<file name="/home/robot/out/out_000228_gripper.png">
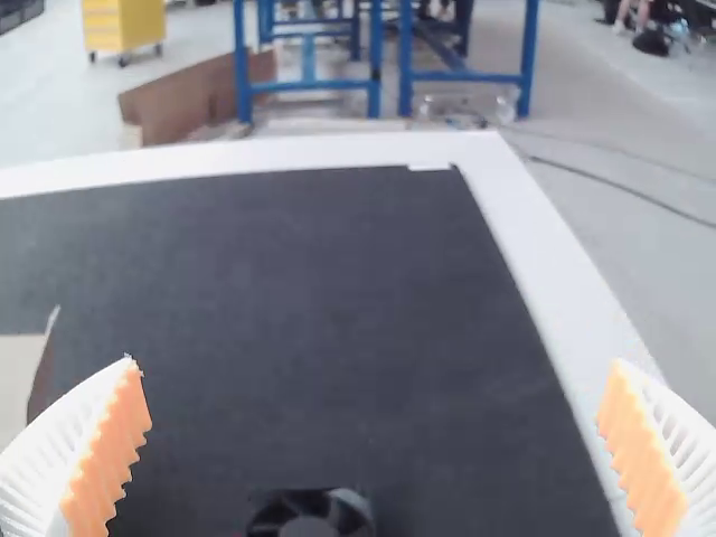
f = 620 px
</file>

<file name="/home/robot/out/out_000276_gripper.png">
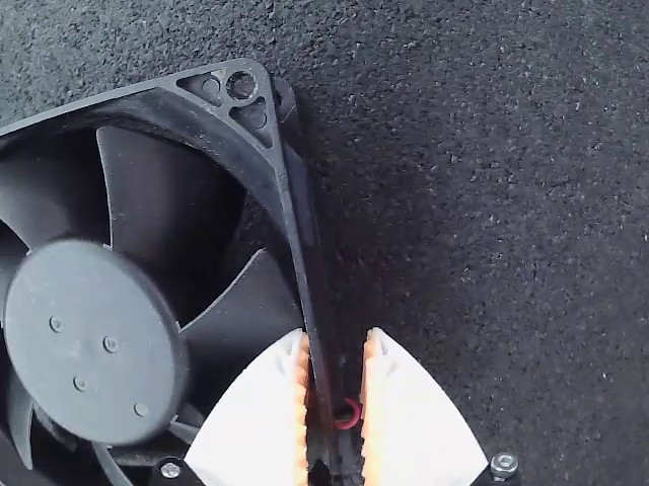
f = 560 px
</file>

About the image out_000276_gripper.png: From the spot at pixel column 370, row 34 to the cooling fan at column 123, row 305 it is 74mm.
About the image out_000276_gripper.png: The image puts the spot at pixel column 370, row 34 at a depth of 111mm.
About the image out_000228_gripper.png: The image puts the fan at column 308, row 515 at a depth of 418mm.
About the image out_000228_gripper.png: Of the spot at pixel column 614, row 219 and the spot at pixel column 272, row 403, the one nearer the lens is the spot at pixel column 272, row 403.
